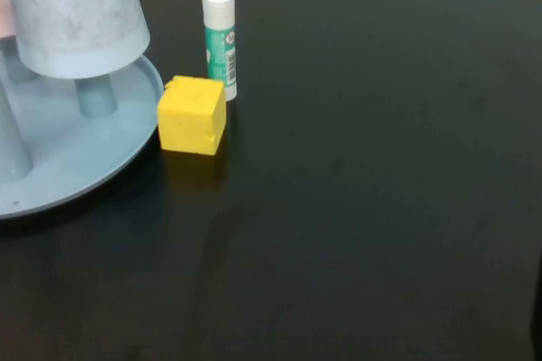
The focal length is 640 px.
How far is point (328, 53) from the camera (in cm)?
43.1
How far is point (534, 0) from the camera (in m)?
0.500
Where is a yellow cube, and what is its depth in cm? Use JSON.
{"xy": [191, 107], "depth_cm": 33.9}
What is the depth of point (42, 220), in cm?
31.1
